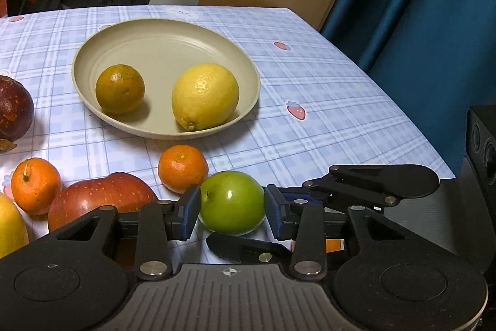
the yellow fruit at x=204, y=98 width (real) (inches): 2.2
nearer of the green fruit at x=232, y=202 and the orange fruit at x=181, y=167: green fruit
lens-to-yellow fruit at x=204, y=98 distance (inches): 7.9
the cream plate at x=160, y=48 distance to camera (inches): 11.7
